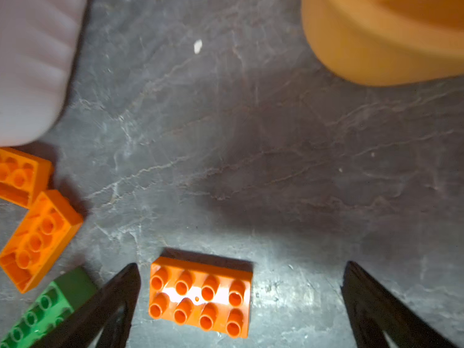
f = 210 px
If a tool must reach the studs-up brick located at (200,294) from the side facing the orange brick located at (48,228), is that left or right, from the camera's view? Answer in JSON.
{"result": "left"}
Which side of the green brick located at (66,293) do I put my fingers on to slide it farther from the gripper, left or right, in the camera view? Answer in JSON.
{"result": "right"}
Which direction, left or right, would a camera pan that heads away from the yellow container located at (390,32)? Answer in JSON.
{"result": "left"}
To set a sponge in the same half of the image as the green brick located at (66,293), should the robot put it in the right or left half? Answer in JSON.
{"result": "left"}
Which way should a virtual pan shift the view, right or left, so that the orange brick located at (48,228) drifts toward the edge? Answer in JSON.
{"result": "right"}
